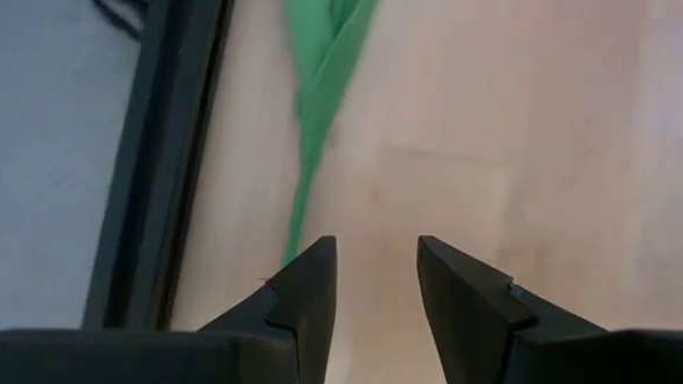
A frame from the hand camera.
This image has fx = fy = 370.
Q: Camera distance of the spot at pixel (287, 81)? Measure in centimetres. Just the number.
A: 13.4
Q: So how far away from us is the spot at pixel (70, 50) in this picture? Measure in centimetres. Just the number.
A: 13.4
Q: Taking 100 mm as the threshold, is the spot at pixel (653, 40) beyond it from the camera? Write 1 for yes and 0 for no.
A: 1
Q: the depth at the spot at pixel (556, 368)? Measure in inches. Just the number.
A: 1.9
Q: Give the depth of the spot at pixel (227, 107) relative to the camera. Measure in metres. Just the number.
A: 0.134
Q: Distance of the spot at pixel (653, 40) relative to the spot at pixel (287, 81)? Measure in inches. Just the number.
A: 5.5
